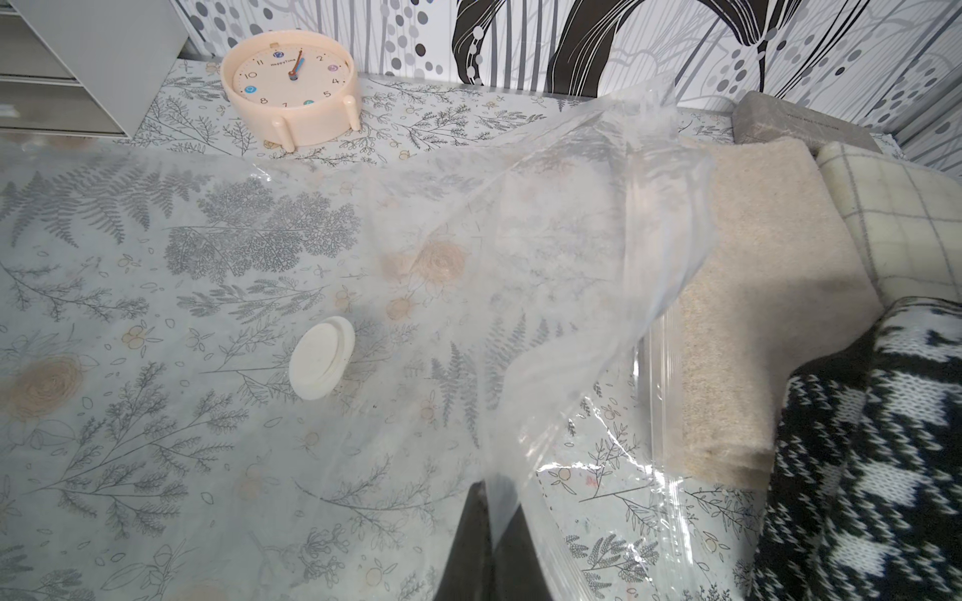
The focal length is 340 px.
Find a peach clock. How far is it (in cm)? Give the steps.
Location: (288, 73)
Opposite edges: (233, 105), (355, 68)
Size in pixels = sqrt((355 - 233)**2 + (105 - 68)**2) = 127 px
True size ~ 12.1 cm
Distance from the camera = focal length * true size / size in pixels = 340 * 12.1 / 127 = 32.4 cm
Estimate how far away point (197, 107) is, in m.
0.350
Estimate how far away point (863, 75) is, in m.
0.452
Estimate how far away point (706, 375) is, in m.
0.241
